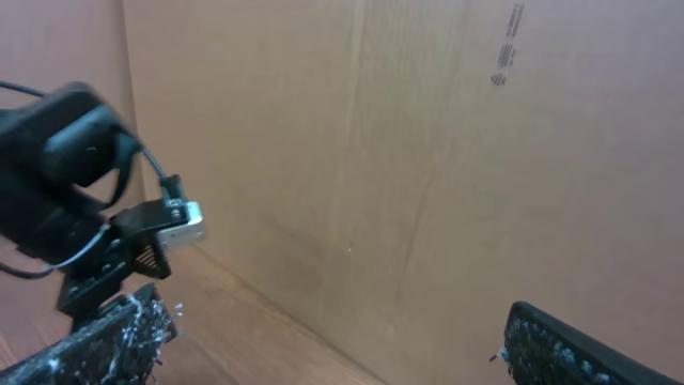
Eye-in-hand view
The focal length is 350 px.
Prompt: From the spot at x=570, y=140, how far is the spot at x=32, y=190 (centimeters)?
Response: 47.3 cm

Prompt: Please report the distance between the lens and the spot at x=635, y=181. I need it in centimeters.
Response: 32.0 cm

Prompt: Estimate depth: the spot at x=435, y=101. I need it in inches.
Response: 16.4 in

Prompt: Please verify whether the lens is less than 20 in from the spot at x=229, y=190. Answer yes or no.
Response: No

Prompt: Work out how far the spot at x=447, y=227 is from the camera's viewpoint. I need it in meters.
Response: 0.452 m

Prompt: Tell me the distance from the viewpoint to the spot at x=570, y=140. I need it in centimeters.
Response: 34.3 cm

